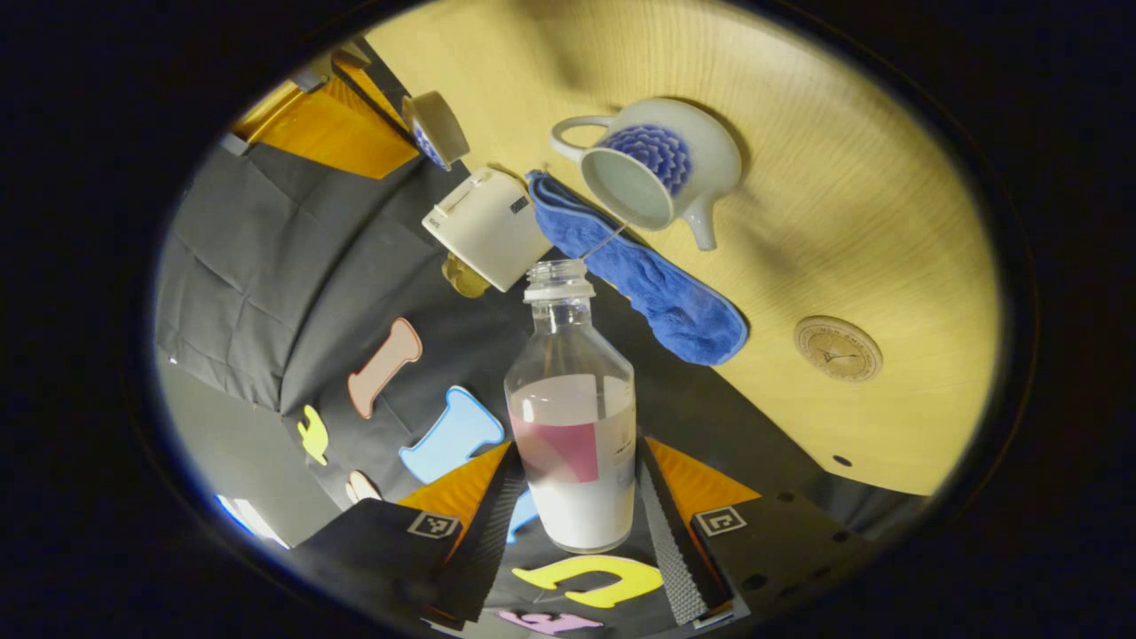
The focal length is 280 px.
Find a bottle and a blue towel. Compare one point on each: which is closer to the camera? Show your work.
Bottle: pixel (570, 378), depth ≈ 10.3 cm
Blue towel: pixel (696, 320), depth ≈ 31.6 cm
Depths: 10.3 < 31.6
Answer: bottle
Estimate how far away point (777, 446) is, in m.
0.437
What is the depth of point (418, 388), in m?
0.573
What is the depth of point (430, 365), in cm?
57.9
